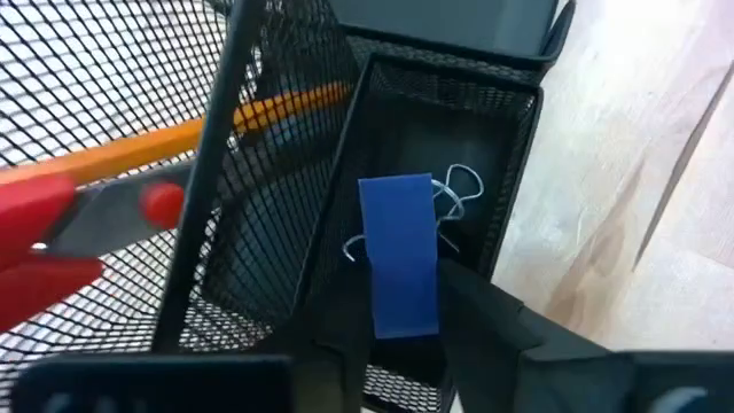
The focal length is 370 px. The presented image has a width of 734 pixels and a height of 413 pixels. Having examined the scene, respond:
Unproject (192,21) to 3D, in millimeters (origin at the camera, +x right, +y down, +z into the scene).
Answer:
(-83, -88, 172)

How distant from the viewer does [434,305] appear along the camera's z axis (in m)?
0.099

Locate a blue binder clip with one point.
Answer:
(398, 255)

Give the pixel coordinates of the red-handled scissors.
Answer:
(69,224)

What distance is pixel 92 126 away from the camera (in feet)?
0.578

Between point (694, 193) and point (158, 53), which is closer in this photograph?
point (694, 193)

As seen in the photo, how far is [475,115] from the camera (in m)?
0.152

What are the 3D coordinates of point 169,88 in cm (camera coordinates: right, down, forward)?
(-9.4, -5.6, 17.2)

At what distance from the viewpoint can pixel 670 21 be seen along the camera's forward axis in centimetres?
14.2

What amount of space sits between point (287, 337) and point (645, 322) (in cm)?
14.4

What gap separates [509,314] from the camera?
7.0 cm

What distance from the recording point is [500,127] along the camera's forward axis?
151 mm

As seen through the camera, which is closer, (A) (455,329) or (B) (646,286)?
(A) (455,329)

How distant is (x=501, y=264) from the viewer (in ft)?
0.483

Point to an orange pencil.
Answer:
(173, 138)

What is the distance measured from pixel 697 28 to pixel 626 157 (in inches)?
2.19

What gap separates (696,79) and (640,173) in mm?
41

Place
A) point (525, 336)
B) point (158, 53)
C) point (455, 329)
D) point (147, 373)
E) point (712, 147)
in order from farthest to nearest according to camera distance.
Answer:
point (158, 53), point (712, 147), point (455, 329), point (525, 336), point (147, 373)

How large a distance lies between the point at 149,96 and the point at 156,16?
0.038 meters

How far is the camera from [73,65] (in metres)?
0.178
